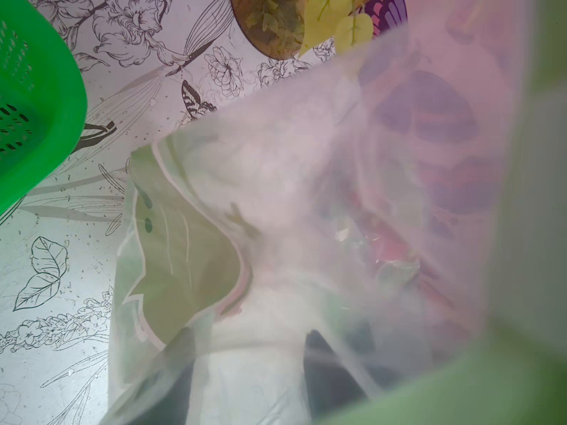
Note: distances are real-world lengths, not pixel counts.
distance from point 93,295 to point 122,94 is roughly 8.3 inches
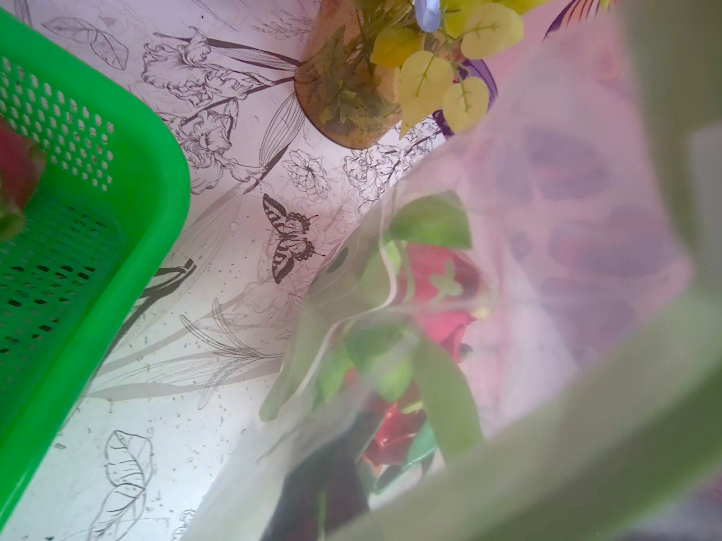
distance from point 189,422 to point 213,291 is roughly 3.9 inches
